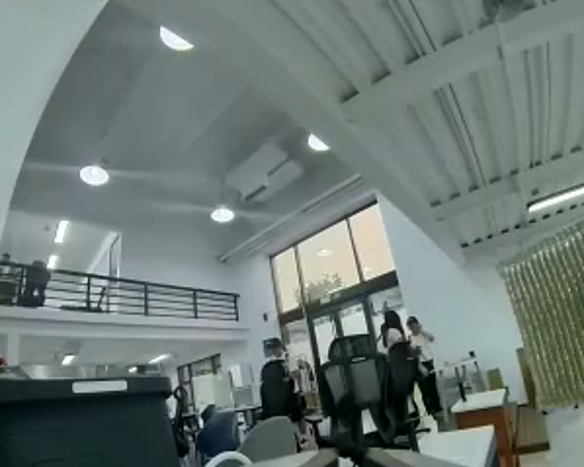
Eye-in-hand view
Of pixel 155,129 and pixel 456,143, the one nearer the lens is pixel 456,143.
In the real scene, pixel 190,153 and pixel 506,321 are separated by 5.84 metres, point to point.
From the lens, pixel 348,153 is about 2.03 metres away.
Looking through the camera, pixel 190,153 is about 5.07 metres away.
